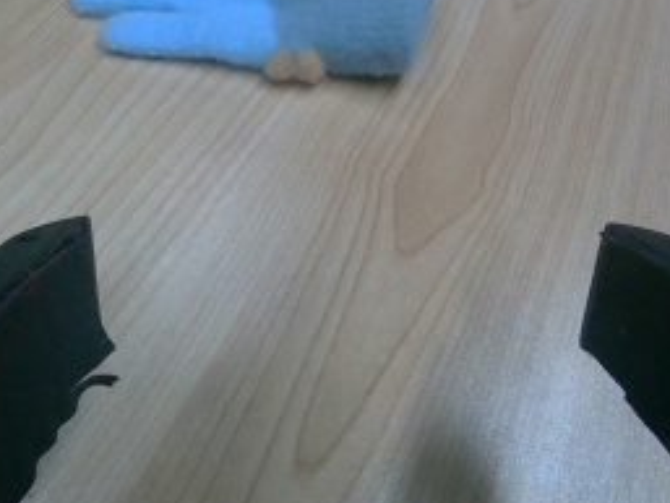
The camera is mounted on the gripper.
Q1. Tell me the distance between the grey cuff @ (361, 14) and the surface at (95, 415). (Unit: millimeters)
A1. 139 millimeters

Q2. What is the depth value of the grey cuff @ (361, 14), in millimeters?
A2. 178 millimeters

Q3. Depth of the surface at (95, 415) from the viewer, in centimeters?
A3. 11.5 centimeters

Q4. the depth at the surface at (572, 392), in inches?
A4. 5.1 inches

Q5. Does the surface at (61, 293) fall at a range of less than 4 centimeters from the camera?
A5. no

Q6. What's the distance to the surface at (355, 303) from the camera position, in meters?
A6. 0.136 meters

